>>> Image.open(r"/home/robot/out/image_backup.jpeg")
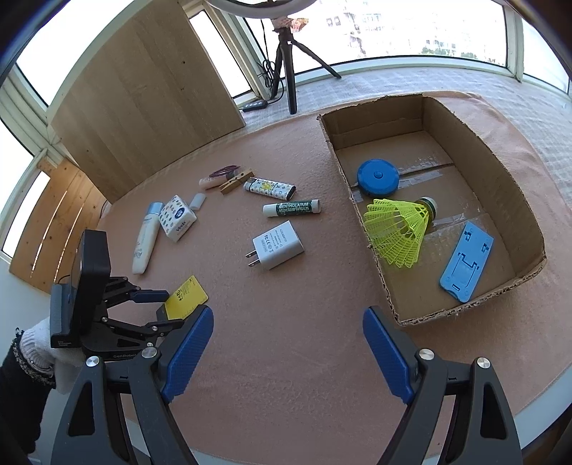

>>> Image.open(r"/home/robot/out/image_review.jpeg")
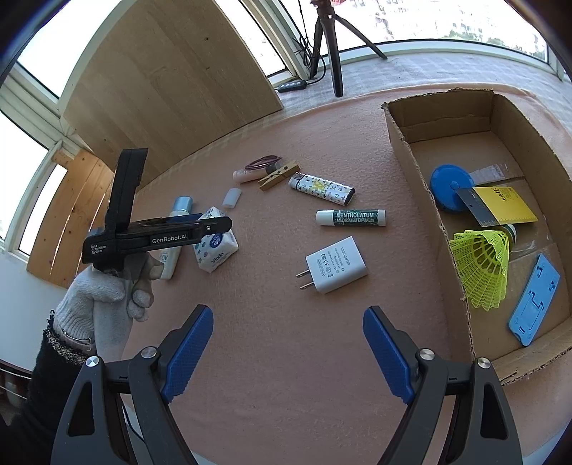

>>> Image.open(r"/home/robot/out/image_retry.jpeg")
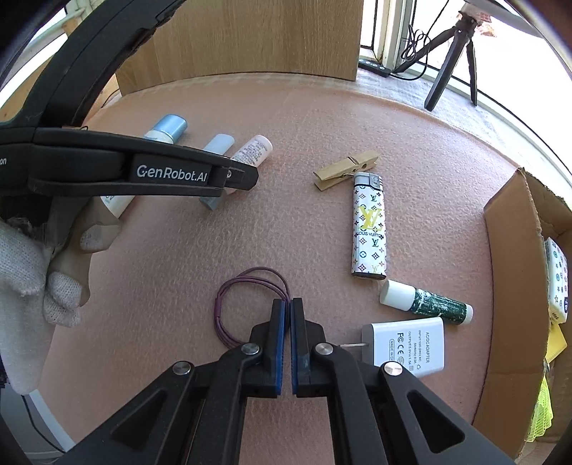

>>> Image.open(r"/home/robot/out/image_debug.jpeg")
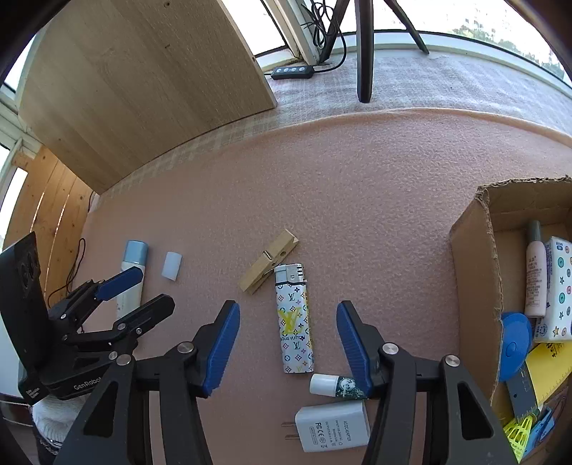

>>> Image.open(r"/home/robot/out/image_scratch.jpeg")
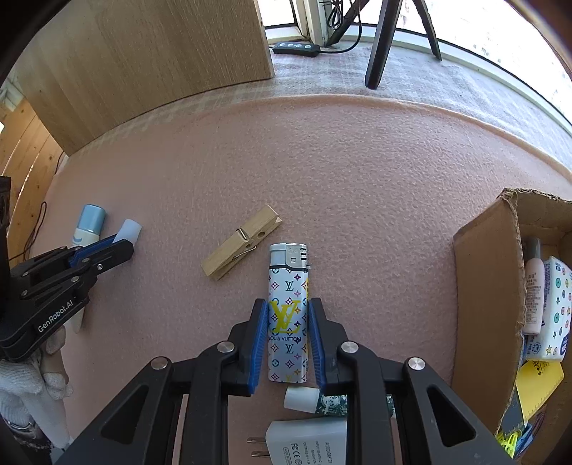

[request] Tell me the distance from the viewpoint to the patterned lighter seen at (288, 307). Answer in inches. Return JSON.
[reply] {"result_in": 4.5}
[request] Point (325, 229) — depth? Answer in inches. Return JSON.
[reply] {"result_in": 5.5}
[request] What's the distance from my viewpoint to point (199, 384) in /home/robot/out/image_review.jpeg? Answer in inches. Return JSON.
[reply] {"result_in": 8.8}
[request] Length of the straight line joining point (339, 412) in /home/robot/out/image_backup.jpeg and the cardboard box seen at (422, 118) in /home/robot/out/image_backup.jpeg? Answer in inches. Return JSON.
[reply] {"result_in": 14.9}
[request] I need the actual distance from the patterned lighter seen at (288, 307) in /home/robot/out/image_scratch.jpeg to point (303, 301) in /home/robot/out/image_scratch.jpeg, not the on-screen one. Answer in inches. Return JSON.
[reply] {"result_in": 0.4}
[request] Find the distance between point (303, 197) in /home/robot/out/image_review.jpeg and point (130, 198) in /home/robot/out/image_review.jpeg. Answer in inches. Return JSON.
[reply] {"result_in": 7.5}
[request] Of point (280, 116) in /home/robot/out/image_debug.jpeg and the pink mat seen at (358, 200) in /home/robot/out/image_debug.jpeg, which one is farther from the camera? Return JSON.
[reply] {"result": "point (280, 116) in /home/robot/out/image_debug.jpeg"}
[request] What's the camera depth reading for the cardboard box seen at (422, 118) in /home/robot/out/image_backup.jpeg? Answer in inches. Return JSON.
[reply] {"result_in": 9.3}
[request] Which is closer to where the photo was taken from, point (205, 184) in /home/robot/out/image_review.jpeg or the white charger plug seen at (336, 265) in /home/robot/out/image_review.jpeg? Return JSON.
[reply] {"result": "white charger plug seen at (336, 265) in /home/robot/out/image_review.jpeg"}
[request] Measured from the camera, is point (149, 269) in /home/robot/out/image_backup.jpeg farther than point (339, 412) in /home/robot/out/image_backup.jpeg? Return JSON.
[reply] {"result": true}
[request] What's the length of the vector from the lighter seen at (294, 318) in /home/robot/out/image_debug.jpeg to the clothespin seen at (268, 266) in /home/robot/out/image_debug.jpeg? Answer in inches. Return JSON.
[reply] {"result_in": 1.8}
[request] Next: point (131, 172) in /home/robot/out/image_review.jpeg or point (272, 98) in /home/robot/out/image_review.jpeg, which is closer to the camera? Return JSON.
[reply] {"result": "point (131, 172) in /home/robot/out/image_review.jpeg"}
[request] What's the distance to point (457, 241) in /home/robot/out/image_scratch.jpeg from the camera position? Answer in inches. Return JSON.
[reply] {"result_in": 4.5}
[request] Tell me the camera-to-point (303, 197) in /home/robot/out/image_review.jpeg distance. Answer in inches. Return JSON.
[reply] {"result_in": 10.1}
